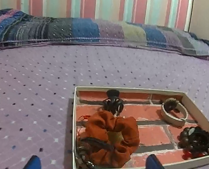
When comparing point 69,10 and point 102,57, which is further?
point 69,10

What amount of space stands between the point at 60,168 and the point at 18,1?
67.18 inches

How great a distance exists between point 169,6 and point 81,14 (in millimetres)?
970

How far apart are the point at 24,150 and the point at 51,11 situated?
1525 mm

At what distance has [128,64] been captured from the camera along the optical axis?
68.4cm

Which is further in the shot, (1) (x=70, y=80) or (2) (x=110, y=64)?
(2) (x=110, y=64)

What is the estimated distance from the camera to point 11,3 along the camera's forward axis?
1.276 meters

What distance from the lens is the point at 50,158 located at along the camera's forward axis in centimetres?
22.7

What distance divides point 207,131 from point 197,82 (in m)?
0.407

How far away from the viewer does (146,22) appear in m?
1.587

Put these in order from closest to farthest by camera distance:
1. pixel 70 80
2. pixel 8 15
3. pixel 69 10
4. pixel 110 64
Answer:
1. pixel 70 80
2. pixel 110 64
3. pixel 8 15
4. pixel 69 10

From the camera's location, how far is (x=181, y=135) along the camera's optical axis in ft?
0.977

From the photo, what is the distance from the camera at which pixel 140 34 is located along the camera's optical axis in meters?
1.021

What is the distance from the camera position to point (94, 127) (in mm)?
232

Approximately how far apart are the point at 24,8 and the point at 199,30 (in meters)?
1.876

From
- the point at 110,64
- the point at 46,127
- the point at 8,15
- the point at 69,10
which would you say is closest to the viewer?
the point at 46,127

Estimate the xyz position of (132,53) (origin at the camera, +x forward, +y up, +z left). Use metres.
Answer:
(0.882, 0.181, -0.164)

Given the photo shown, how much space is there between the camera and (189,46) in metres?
1.138

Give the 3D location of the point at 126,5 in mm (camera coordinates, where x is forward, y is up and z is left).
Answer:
(1480, 846, -242)

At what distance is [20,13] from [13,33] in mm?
536

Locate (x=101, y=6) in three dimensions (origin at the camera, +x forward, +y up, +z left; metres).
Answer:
(1.460, 0.821, 0.014)

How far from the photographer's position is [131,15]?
1536 millimetres

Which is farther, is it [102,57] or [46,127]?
[102,57]
